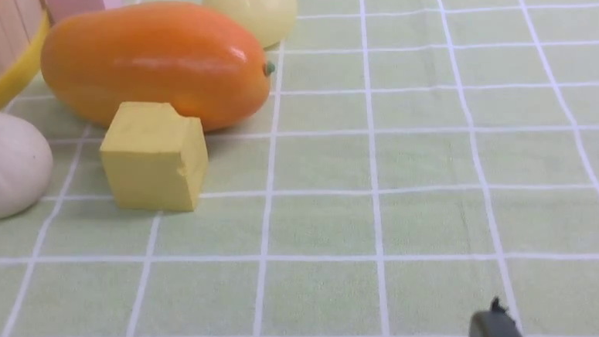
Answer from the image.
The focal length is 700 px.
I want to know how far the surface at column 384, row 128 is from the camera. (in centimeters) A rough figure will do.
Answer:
35
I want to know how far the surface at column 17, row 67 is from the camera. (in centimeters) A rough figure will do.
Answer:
38
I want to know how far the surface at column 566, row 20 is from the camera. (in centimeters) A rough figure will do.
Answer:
41
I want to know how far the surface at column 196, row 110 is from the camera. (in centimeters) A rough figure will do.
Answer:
32
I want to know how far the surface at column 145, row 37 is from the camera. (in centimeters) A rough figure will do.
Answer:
32
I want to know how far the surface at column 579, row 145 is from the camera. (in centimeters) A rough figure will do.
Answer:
33
